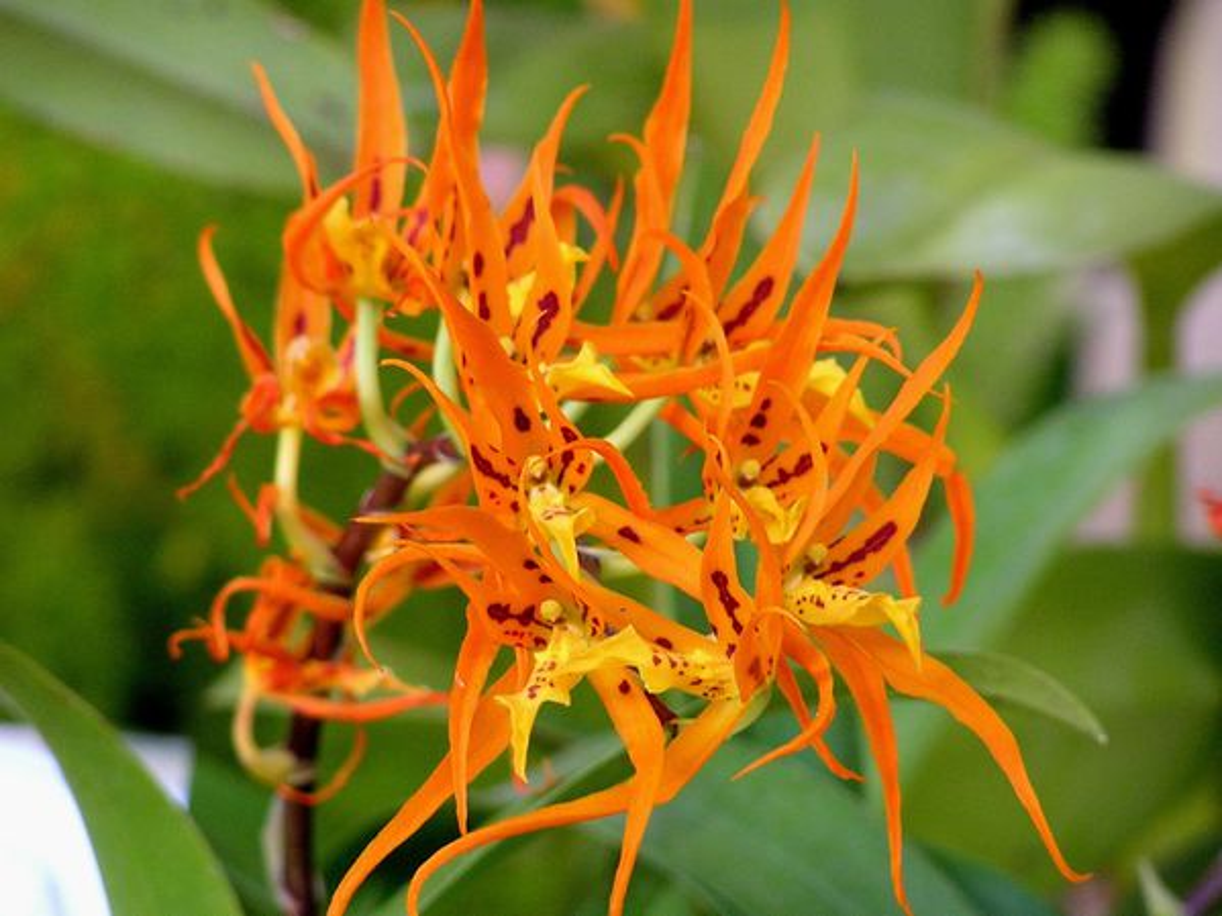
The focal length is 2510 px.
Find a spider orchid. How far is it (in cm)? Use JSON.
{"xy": [298, 666], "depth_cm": 46.7}
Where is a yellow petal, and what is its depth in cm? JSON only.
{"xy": [584, 376], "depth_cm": 41.0}
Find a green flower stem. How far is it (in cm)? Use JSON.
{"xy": [372, 386], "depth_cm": 45.1}
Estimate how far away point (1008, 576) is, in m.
0.618
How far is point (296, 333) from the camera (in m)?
0.476
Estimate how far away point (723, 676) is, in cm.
40.2
